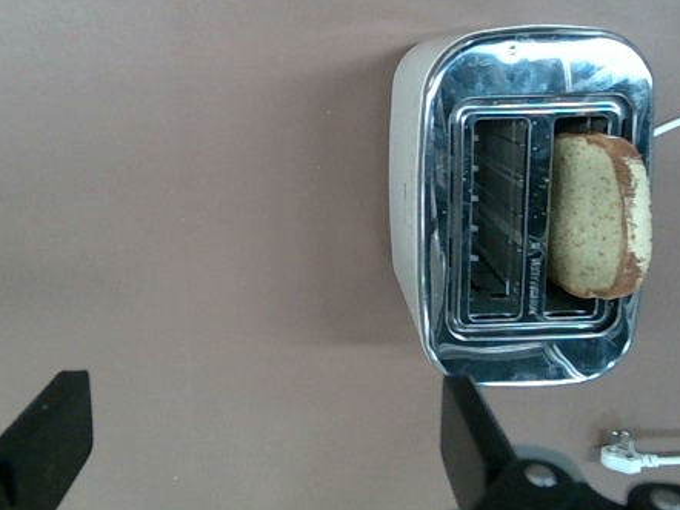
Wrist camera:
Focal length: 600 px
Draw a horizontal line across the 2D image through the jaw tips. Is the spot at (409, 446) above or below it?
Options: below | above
below
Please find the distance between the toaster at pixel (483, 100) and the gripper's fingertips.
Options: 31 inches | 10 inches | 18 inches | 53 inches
10 inches
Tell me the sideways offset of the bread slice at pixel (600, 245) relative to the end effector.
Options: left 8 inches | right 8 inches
right 8 inches
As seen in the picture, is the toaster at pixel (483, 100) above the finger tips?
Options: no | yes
yes
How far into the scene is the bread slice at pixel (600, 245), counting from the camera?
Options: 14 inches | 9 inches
14 inches
